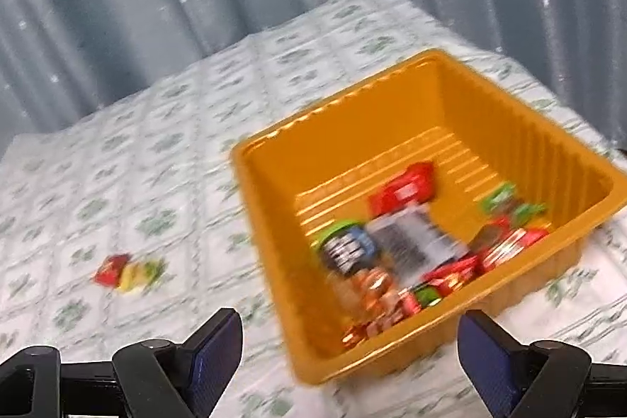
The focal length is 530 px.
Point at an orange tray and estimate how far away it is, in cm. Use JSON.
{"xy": [306, 173], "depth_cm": 48.8}
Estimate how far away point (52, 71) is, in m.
0.897
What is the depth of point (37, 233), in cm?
61.6
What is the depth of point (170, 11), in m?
0.866
